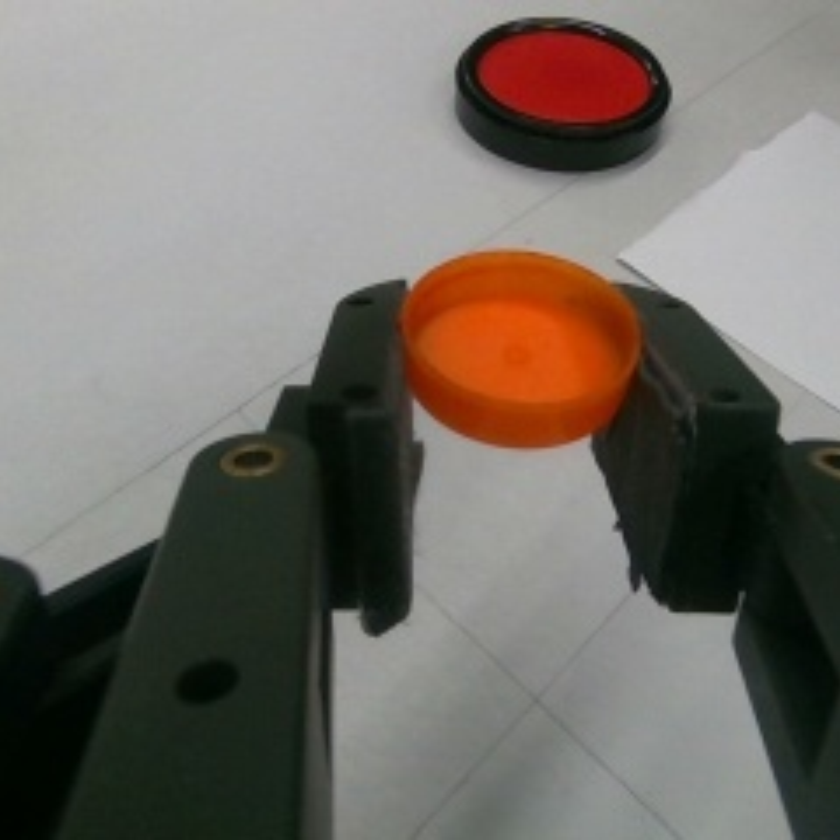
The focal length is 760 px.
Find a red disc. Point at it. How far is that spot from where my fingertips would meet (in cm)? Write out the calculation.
Where the fingertips would meet: pixel (488, 387), depth ≈ 10.8 cm
Red disc: pixel (554, 75), depth ≈ 24.4 cm
Ahead = object depth - fingertip depth = 24.4 - 10.8 = 13.6 cm
Right of the fingertips ≈ 2.7 cm
Down from the fingertips ≈ -10.7 cm
Total distance = sqrt(ahead^2 + right^2 + down^2) = sqrt(13.6^2 + 2.7^2 + (-10.7)^2) = 17.5 cm
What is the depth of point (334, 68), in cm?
26.1
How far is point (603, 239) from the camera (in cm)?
21.7
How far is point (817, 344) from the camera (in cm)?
19.7
